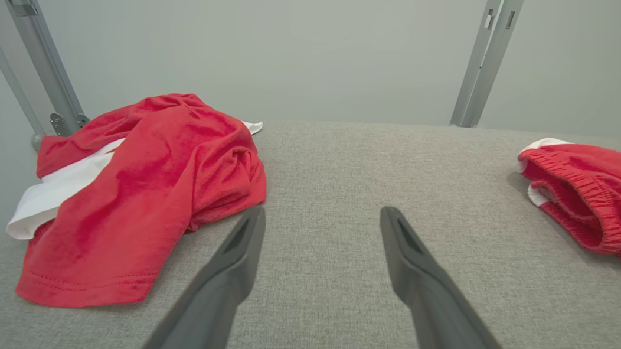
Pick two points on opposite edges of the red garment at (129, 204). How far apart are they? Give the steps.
Actual size ≈ 20.1 cm
Opposite edges: (29, 244), (257, 154)
Size in pixels = √((257 − 29)² + (244 − 154)²) = 245 px
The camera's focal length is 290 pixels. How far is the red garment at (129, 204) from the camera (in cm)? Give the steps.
Distance from the camera = focal length × actual size ÷ size in pixels = 290 × 20.1 ÷ 245 = 23.8 cm
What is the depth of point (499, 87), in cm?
69.2
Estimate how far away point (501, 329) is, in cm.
17.6
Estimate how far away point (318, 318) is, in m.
0.18
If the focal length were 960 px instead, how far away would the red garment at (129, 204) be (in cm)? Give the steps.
Distance from the camera = focal length × actual size ÷ size in pixels = 960 × 20.1 ÷ 245 = 78.8 cm
